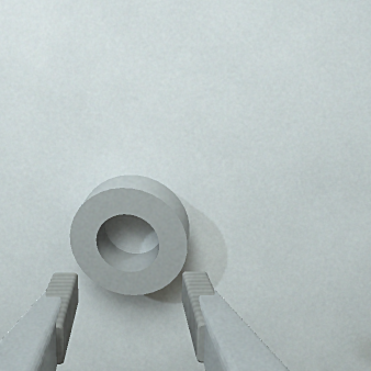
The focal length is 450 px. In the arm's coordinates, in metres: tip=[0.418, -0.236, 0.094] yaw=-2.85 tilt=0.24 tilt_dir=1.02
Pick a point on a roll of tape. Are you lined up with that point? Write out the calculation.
Roll of tape: pixel (121, 262)
Where the gripper would land: (166, 175)
Gap right in the image ≈ -0.021 m
Gap up in the image ≈ -0.046 m
Image right, in the arm's axes = (cos(yaw), sin(yaw)) = (cos(-2.85), sin(-2.85)) = (-0.958, -0.287)
Image up, in the arm's axes = (-sin(yaw), cos(yaw)) = (0.287, -0.958)
Move = gap right × image right + gap up × image up = -0.021 × (-0.958, -0.287) + (-0.046) × (0.287, -0.958) = (0.007, 0.050) m
Target = tip + move = (0.418, -0.236) + (0.007, 0.050) = (0.425, -0.186) m
Distance to move = √(0.007² + 0.050²) = 0.050 m
Lined up (within 0.02 m)? 0.050 ≥ 0.02, so no
